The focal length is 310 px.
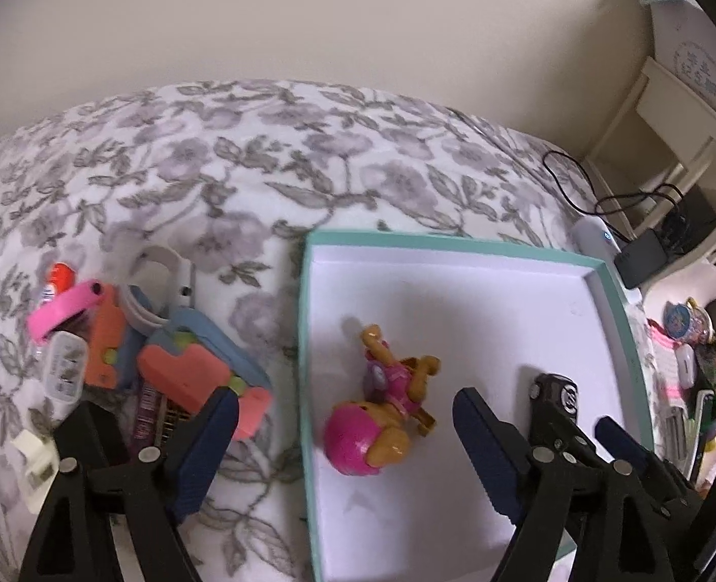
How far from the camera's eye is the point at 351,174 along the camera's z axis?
267 millimetres

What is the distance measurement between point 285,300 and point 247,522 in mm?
140

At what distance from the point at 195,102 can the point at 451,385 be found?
1.380 feet

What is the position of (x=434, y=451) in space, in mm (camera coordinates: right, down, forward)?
(46, 94, 164)

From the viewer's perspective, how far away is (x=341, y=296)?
0.203m

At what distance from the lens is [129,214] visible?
20.8 centimetres

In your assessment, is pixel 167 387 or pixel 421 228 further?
pixel 421 228

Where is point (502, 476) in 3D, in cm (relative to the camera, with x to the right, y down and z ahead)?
(4.1, 5.1, 6.9)

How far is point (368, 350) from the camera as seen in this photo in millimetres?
173

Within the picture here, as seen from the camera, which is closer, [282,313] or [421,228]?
[282,313]

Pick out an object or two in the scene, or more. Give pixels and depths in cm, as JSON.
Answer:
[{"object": "floral blanket", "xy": [244, 172], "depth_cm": 24.8}, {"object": "teal-rimmed box", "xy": [452, 243], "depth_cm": 21.3}, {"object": "car", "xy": [556, 391], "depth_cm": 16.9}]

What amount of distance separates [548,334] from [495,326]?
56 millimetres

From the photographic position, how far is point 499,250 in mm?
224

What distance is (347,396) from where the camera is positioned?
0.565 ft

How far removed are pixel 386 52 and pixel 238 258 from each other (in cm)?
35.8

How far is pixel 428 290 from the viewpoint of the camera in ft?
0.713

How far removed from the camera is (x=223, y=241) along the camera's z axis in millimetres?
211

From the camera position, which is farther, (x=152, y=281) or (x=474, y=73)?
(x=474, y=73)
